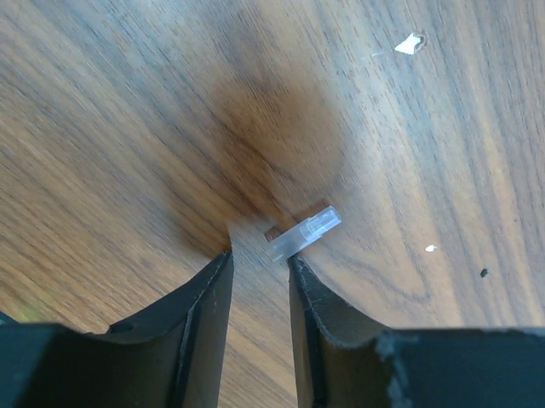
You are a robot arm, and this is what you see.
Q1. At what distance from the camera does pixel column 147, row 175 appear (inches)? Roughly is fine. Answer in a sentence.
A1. From where the picture was taken, pixel column 147, row 175 is about 5 in away.

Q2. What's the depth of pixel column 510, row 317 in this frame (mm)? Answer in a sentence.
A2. From the lens, pixel column 510, row 317 is about 174 mm away.

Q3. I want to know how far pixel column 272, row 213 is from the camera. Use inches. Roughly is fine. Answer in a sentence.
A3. The estimated depth of pixel column 272, row 213 from the camera is 5 in.

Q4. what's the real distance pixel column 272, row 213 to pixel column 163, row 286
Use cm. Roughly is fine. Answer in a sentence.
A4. The segment joining pixel column 272, row 213 and pixel column 163, row 286 has a length of 7 cm.

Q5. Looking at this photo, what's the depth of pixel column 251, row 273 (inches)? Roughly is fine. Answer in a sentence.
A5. The z-distance from the camera to pixel column 251, row 273 is 6 in.

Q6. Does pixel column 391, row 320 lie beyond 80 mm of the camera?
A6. yes

